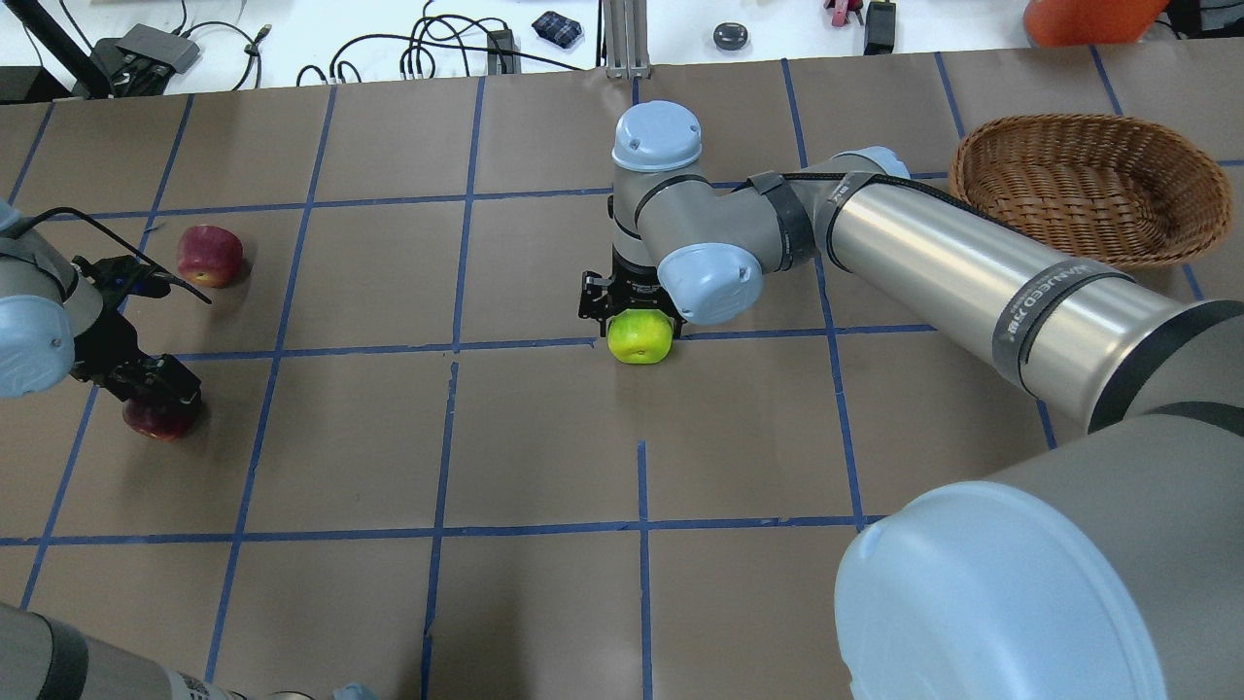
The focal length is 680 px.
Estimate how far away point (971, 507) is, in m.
0.234
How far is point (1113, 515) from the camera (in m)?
0.212
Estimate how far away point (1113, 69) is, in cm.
102.7
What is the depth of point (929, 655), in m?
0.215
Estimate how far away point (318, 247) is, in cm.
97.4
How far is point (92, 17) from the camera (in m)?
1.321
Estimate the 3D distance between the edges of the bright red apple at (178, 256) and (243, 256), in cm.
7.5
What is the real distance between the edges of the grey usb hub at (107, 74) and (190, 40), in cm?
15.2
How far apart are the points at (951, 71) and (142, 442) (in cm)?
125.2
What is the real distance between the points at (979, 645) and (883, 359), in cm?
70.1
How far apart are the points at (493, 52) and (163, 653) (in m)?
0.995
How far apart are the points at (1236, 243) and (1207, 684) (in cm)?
97.7
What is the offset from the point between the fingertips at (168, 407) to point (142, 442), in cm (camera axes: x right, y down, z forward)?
-4.6, 4.6, 1.9
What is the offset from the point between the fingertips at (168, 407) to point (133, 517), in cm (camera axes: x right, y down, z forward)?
-2.9, 13.2, -1.9
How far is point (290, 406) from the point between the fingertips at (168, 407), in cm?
14.0
